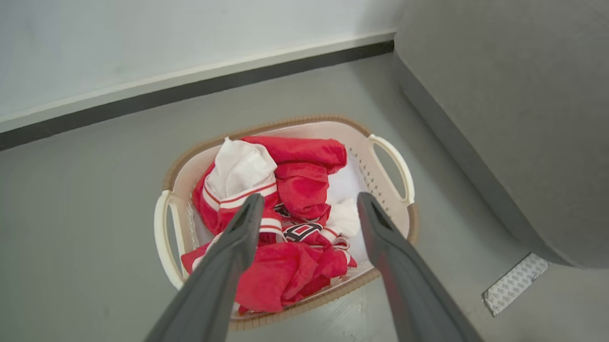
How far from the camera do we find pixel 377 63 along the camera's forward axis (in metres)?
0.662

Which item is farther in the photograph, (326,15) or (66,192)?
(326,15)

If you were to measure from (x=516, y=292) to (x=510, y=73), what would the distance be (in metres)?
0.403

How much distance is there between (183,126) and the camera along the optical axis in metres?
0.503

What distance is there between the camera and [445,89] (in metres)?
0.433

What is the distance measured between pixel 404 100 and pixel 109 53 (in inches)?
25.34

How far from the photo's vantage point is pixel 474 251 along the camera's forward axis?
0.456 meters

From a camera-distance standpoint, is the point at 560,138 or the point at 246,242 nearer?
the point at 246,242

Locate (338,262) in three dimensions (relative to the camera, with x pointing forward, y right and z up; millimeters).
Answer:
(270, 39, -95)

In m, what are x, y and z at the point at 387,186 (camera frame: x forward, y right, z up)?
(0.343, 0.123, -0.009)

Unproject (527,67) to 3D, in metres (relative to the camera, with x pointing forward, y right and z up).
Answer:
(0.309, 0.311, 0.159)

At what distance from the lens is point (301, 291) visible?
10.34 inches

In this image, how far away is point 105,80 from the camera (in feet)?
1.397

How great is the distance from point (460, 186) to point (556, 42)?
0.308 metres

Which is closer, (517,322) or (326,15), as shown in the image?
(517,322)

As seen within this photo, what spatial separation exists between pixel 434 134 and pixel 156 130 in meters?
0.643

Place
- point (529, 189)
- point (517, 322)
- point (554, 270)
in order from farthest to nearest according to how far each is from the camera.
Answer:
point (554, 270) > point (517, 322) > point (529, 189)

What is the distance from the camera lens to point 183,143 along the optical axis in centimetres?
48.4

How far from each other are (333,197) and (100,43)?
0.472 meters

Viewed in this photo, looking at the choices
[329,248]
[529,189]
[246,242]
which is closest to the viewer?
[246,242]

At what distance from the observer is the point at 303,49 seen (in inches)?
21.59

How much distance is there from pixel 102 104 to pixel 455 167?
30.45 inches

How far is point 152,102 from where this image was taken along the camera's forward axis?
0.504 m
